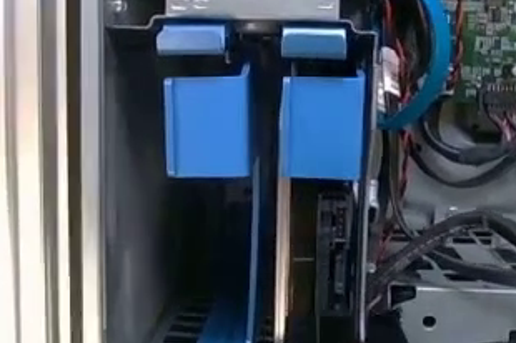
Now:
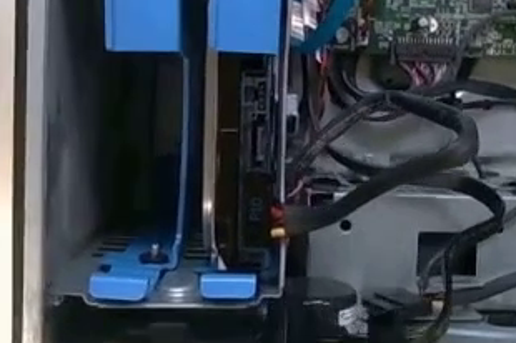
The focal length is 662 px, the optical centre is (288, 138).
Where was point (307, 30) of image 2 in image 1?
[388, 99]
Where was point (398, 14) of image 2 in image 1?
[488, 58]
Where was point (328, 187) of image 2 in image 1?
[410, 278]
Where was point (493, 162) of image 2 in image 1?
out of view
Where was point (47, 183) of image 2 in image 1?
[105, 327]
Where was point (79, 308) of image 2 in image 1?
out of view
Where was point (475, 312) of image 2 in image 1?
out of view
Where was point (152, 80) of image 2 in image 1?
hidden
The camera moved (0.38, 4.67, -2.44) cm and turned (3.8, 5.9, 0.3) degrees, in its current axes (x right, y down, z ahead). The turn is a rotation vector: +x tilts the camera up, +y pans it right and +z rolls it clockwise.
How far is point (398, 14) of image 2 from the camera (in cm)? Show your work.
Same point in image 1: (488, 58)
Lens distortion: small
Without the rotation = (488, 58) rotated by (-3.8, -5.9, -0.3) degrees = (414, 103)
Disparity in y = 103 - 14 = 89 px
Pixels from centre = 103 - 138 = -35 px
Depth = (focal length * move down - pixels from centre * move ahead) / disparity = (662 * 4.67 - (-35) * (-2.44)) / 89 = (3091.54 - 85.4) / 89 = 3006.14 / 89 = 33.8 cm
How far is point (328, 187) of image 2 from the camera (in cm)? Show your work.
Same point in image 1: (410, 278)
Lens distortion: small
Without the rotation = (410, 278) rotated by (-3.8, -5.9, -0.3) degrees = (343, 322)
Disparity in y = 322 - 187 = 135 px
Pixels from centre = 322 - 138 = 184 px
Depth = (focal length * move down - pixels from centre * move ahead) / disparity = (662 * 4.67 - 184 * (-2.44)) / 135 = (3091.54 - (-448.96)) / 135 = 3540.5 / 135 = 26.2 cm
